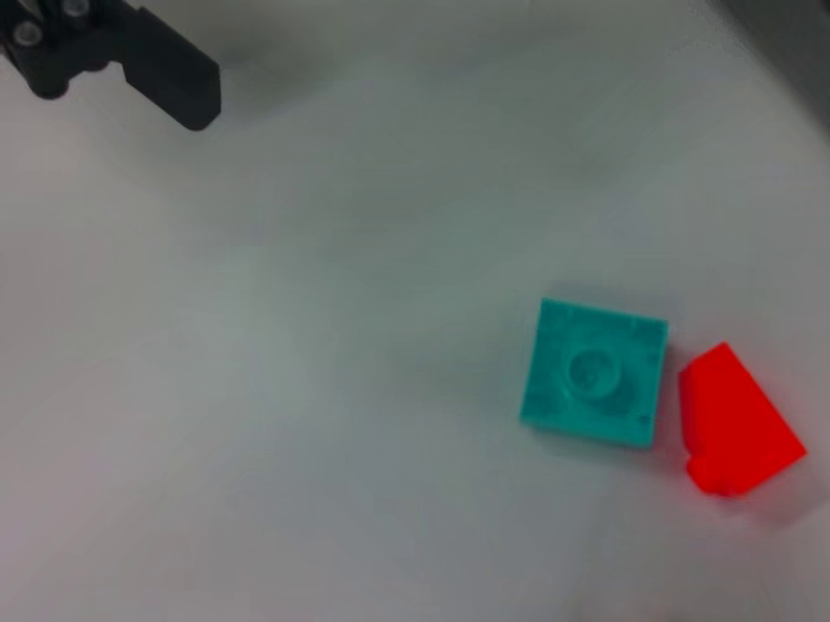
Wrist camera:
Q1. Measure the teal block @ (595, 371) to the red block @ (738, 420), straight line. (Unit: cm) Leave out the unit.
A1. 3.5

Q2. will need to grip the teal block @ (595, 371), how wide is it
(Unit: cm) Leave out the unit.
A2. 3.3

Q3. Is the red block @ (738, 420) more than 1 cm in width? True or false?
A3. True

